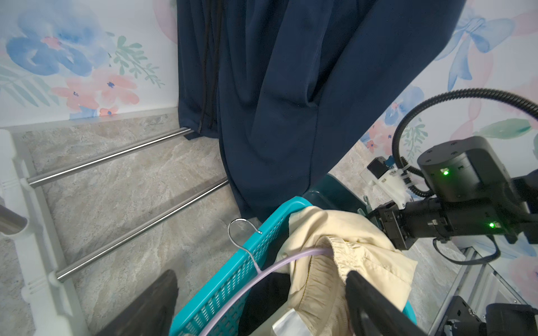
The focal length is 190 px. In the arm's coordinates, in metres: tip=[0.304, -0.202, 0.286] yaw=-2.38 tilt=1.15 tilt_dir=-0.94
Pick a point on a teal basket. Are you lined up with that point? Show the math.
Teal basket: pixel (232, 279)
Going straight down, the gripper lands at: (225, 305)
Error right in the image: about 0.010 m
Error up in the image: about 0.031 m
Image right, in the arm's axes = (cos(yaw), sin(yaw)) = (cos(-2.38), sin(-2.38)) = (-0.724, -0.690)
Image up, in the arm's axes = (-sin(yaw), cos(yaw)) = (0.690, -0.724)
Move = error right * image right + error up * image up = 0.010 * (-0.724, -0.690) + 0.031 * (0.690, -0.724) = (0.014, -0.029) m
New position = tip + move = (0.304, -0.202) + (0.014, -0.029) = (0.318, -0.231) m
Length of the move = sqrt(0.014^2 + (-0.029)^2) = 0.032 m
Lined up (within 0.02 m)? 0.032 >= 0.02, so no
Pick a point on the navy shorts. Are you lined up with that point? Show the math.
Navy shorts: pixel (277, 102)
Going straight down, the gripper lands at: (225, 305)
Error right in the image: about 0.022 m
Error up in the image: about 0.184 m
Image right, in the arm's axes = (cos(yaw), sin(yaw)) = (cos(-2.38), sin(-2.38)) = (-0.724, -0.690)
Image up, in the arm's axes = (-sin(yaw), cos(yaw)) = (0.690, -0.724)
Move = error right * image right + error up * image up = 0.022 * (-0.724, -0.690) + 0.184 * (0.690, -0.724) = (0.111, -0.148) m
New position = tip + move = (0.304, -0.202) + (0.111, -0.148) = (0.415, -0.350) m
Length of the move = sqrt(0.111^2 + (-0.148)^2) = 0.185 m
Lined up (within 0.02 m)? 0.185 >= 0.02, so no
